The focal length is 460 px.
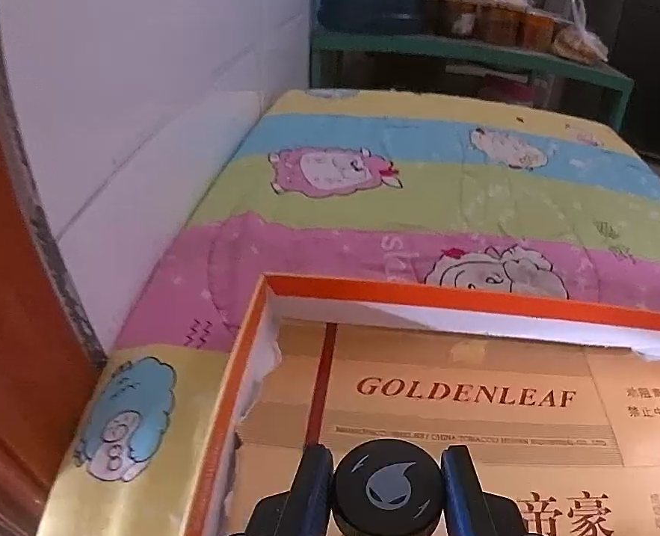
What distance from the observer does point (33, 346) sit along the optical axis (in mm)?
187

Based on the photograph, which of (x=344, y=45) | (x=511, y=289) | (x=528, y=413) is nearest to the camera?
(x=528, y=413)

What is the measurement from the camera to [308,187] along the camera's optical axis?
394mm

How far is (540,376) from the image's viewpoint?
0.224 meters

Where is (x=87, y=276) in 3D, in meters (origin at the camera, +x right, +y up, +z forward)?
(-0.137, 0.000, 0.234)

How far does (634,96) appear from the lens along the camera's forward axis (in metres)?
1.741

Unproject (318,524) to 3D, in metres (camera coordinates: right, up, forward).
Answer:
(-0.004, -0.053, 0.085)

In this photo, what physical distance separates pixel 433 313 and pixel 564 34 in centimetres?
112.0

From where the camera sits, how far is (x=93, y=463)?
7.45 inches

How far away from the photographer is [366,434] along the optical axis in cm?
19.8

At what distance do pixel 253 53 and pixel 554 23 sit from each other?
0.889 metres

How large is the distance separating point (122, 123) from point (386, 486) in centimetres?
25.7

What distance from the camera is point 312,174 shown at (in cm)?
41.2

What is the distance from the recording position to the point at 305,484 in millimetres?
91

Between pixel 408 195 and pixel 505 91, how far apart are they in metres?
1.542

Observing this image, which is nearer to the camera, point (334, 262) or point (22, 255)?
point (22, 255)

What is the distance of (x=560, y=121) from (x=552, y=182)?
238 millimetres

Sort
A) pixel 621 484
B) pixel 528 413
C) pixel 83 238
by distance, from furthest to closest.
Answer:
1. pixel 83 238
2. pixel 528 413
3. pixel 621 484

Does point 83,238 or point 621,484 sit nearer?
point 621,484

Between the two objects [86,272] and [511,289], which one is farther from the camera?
[511,289]

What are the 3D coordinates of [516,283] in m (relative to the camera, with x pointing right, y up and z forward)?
(0.122, -0.008, 0.288)

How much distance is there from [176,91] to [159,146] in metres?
0.054

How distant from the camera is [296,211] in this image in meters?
0.360
